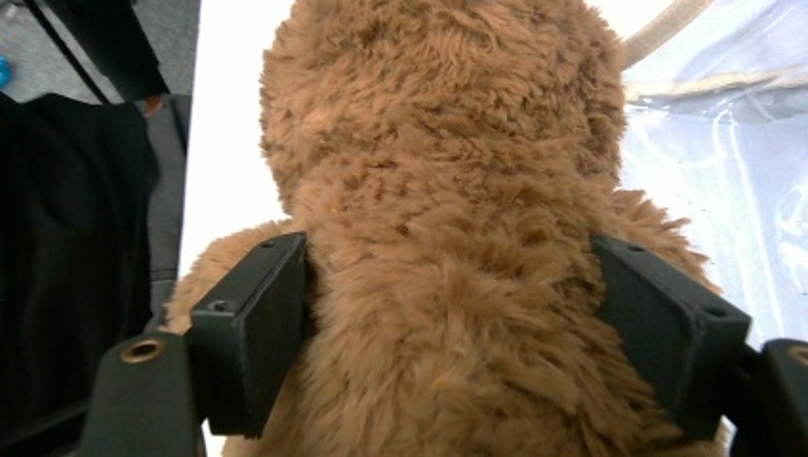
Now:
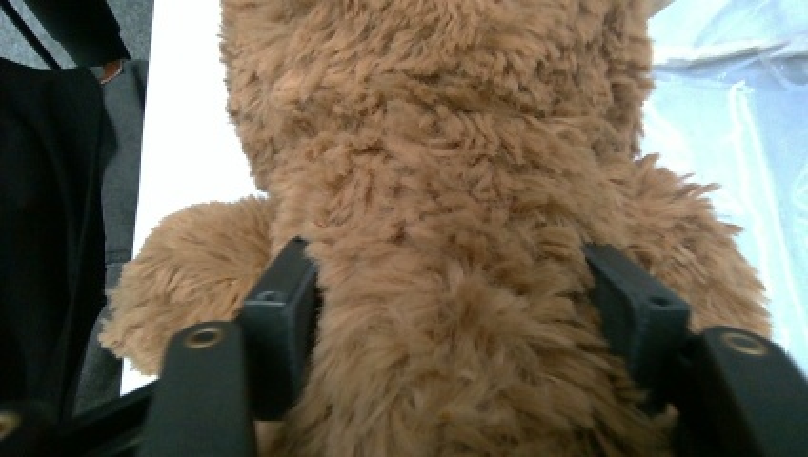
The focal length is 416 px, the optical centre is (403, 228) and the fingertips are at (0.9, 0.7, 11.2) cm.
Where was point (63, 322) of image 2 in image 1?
[117, 336]
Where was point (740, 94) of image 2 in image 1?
[724, 126]
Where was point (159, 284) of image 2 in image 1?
[194, 297]
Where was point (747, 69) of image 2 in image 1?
[733, 104]
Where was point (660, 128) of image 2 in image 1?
[644, 158]
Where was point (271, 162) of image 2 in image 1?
[297, 185]
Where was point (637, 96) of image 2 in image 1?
[612, 129]
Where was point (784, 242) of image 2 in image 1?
[768, 264]
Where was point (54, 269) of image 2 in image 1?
[109, 287]
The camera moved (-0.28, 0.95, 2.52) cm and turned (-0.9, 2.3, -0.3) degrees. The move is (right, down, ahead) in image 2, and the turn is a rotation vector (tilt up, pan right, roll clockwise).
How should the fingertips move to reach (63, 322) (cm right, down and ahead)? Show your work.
Same point in image 1: (117, 336)
Lens distortion: small
Corrected for the turn = (117, 336) rotated by (0.9, -2.3, 0.3) degrees = (92, 331)
Parallax in x = 92 - 63 = 29 px
Pixels from centre = 92 - 403 = -311 px
Depth = (focal length * move right - pixels from centre * move ahead) / parallax = (416 * (-0.28) - (-311) * 2.52) / 29 = (-116.48 - (-783.72)) / 29 = 667.24 / 29 = 23.0 cm
Right of the camera ~ -19.0 cm
Down from the camera ~ 5.3 cm
Offset = (right, down, depth) - fingertips = (-19.0, 5.3, 23.0) - (0.9, 0.7, 11.2) = (-19.9, 4.6, 11.8) cm
Would closing now pinch that exact spot? no
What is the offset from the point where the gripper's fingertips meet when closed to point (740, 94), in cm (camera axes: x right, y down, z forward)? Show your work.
Same point in image 1: (724, 126)
Lens distortion: small
Corrected for the turn = (724, 126) rotated by (0.9, -2.3, 0.3) degrees = (700, 124)
Parallax in x = 700 - 740 = -40 px
Pixels from centre = 700 - 403 = 297 px
Depth = (focal length * move right - pixels from centre * move ahead) / parallax = (416 * (-0.28) - 297 * 2.52) / (-40) = (-116.48 - 748.44) / (-40) = -864.92 / (-40) = 21.6 cm
Right of the camera ~ 17.7 cm
Down from the camera ~ -7.1 cm
Offset = (right, down, depth) - fingertips = (17.7, -7.1, 21.6) - (0.9, 0.7, 11.2) = (16.8, -7.8, 10.4) cm
Would closing now pinch that exact spot? no
